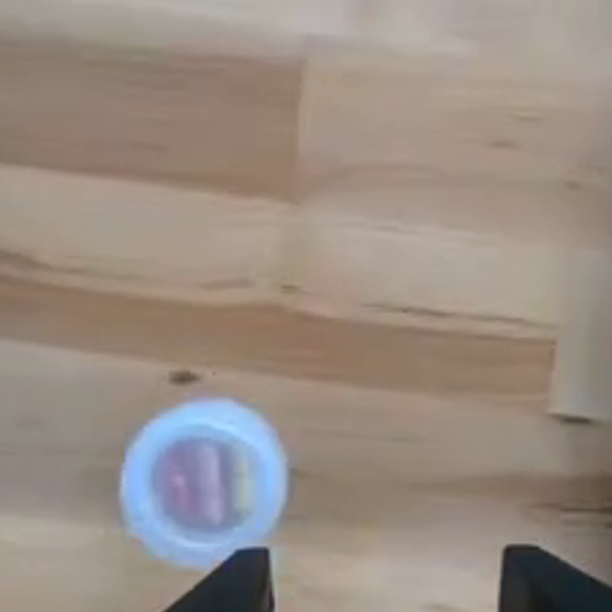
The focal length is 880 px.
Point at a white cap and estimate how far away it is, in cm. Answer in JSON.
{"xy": [205, 461], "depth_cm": 22.6}
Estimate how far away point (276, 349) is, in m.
0.230
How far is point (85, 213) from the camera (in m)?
0.226
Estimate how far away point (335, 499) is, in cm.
23.2
